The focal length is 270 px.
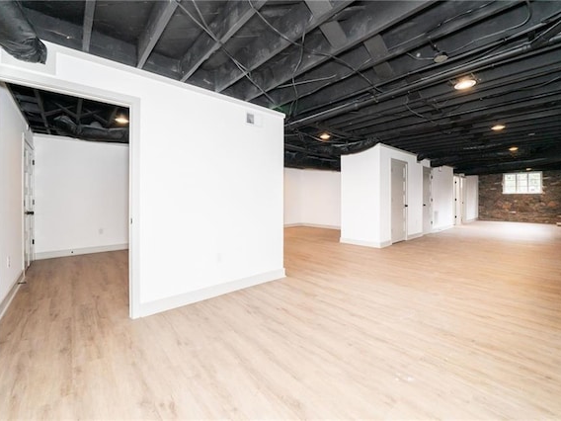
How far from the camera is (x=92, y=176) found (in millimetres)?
5643

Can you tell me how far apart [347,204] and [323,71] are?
4154mm

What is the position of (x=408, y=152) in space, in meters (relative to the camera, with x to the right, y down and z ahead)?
(3.39, -1.53, 7.20)

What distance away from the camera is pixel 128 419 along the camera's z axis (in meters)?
1.42

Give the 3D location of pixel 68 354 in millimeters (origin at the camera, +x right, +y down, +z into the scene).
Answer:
(-1573, 1066, 2030)

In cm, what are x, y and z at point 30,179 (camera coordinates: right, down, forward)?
(-423, -53, 462)

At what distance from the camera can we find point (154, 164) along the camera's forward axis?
275 cm

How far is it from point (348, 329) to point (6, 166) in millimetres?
4151

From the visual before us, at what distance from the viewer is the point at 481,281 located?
3.75m

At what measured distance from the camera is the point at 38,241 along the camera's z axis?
5067 millimetres

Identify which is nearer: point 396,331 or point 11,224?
point 396,331

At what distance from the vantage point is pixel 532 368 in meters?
1.83

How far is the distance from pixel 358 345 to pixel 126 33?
3300 mm

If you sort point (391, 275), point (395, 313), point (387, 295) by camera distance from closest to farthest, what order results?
point (395, 313) → point (387, 295) → point (391, 275)

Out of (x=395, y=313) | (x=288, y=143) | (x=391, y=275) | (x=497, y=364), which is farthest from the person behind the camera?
(x=288, y=143)

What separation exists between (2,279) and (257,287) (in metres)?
2.76

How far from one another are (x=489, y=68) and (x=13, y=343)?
16.7 feet

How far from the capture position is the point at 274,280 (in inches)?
151

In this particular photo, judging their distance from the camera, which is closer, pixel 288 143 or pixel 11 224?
pixel 11 224

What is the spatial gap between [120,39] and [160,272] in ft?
7.37

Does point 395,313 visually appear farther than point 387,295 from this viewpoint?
No

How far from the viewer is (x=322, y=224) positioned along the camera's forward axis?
10.3 meters

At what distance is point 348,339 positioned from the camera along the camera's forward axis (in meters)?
2.23
